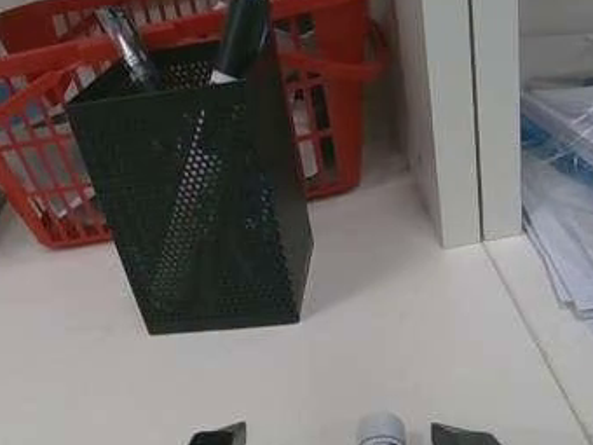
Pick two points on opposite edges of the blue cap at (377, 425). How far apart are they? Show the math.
Actual size ≈ 1.5 cm
Edge pixels: (358, 425), (403, 427)
Size in pixels = √((403 − 358)² + (427 − 425)²) = 45 px
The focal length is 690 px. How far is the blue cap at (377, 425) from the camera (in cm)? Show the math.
Depth = focal length × actual size / size in pixels = 690 × 1.5 / 45 = 23.0 cm
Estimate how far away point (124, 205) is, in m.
0.28
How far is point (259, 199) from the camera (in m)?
0.27
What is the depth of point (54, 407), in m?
0.29
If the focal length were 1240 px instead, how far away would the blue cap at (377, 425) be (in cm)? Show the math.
Depth = focal length × actual size / size in pixels = 1240 × 1.5 / 45 = 41.3 cm
